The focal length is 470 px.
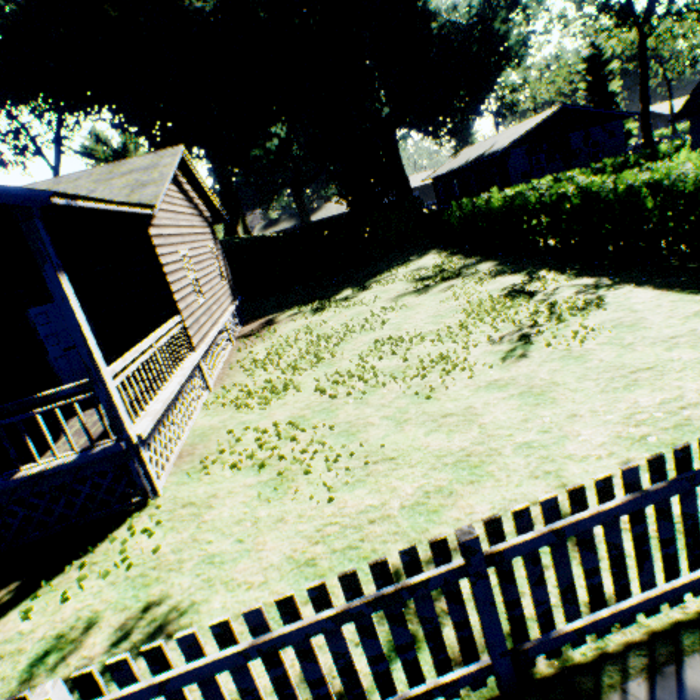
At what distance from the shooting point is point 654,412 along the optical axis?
568cm

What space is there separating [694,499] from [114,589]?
19.4 feet

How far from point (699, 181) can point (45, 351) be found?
49.7 feet

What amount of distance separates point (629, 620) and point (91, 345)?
6.87m

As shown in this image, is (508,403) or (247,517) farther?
(508,403)

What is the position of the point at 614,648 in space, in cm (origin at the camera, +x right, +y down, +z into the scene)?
(182, 205, 324)

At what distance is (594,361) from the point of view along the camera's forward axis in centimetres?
746

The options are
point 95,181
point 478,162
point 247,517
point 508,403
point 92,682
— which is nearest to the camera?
point 92,682

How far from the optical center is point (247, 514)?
20.9ft

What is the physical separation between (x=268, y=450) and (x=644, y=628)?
5787 mm

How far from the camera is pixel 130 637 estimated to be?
4927 millimetres

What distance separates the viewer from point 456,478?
568 cm

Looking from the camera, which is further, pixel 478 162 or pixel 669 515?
pixel 478 162

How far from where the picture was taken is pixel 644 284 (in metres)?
10.3

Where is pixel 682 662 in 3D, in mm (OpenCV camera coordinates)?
(2114, 1976, 2968)

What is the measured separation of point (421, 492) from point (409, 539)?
0.78 m

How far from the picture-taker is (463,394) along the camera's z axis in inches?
306

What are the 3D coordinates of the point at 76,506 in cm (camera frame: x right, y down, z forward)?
(-406, 232, 747)

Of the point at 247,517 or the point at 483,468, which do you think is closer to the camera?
the point at 483,468

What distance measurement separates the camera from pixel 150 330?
11.8 metres

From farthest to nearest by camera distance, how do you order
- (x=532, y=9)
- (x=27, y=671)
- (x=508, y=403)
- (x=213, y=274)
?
(x=532, y=9)
(x=213, y=274)
(x=508, y=403)
(x=27, y=671)

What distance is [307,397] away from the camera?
9.85m

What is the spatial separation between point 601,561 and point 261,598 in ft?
10.4
